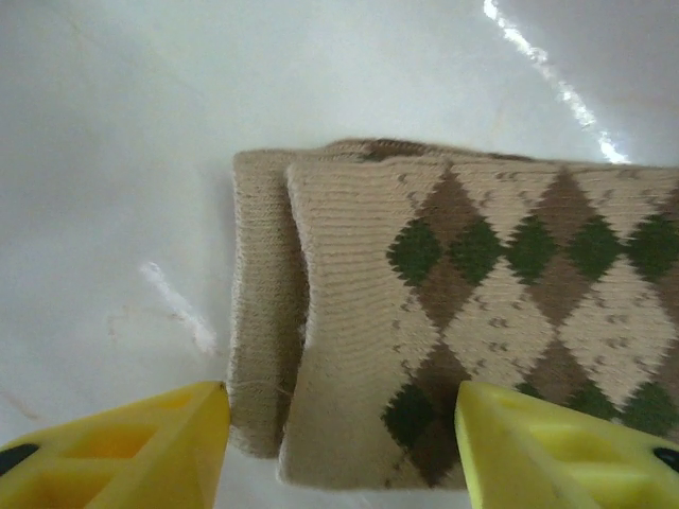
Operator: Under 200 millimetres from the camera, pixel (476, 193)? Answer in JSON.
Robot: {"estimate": true}
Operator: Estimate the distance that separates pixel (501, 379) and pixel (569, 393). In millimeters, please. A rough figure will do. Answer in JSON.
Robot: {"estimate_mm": 16}
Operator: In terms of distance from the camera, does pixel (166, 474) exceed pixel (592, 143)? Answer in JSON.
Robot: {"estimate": false}
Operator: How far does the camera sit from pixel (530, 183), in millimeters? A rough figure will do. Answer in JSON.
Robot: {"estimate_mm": 96}
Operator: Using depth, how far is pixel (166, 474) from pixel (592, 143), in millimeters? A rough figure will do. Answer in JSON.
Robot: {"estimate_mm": 114}
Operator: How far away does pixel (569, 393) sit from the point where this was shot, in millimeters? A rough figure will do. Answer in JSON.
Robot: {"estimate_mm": 98}
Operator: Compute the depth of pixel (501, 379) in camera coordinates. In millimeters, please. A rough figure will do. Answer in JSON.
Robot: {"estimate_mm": 99}
